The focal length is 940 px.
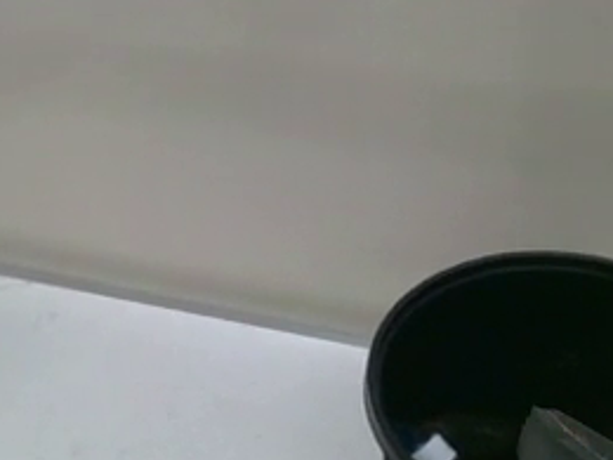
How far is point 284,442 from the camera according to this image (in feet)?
2.79

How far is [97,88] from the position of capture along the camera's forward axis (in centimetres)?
91.9

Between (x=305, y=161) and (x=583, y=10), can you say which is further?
(x=305, y=161)

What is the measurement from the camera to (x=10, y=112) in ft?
3.20

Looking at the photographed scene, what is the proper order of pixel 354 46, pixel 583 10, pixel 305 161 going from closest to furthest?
pixel 583 10 < pixel 354 46 < pixel 305 161

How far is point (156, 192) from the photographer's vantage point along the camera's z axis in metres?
0.97

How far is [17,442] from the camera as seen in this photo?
2.826 ft

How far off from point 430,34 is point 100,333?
466 mm

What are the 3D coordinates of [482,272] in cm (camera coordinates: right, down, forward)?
(11.7, 2.9, 62.5)

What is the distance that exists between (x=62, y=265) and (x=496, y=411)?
59.6 centimetres

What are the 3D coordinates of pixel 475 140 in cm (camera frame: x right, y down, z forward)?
(14.4, -7.6, 81.7)

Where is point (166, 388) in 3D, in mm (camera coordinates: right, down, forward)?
(-140, 157, 913)

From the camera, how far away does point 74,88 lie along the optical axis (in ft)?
3.05

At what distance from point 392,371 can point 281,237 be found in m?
0.39

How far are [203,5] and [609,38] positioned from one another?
339mm

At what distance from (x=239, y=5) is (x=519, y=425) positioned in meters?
0.42

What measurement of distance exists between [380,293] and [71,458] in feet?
1.13

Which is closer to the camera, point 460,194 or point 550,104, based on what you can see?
point 550,104

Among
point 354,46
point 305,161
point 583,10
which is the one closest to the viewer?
point 583,10

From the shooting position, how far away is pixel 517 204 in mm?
841

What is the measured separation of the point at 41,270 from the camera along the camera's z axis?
1080 mm

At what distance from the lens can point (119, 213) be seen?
1.01 m
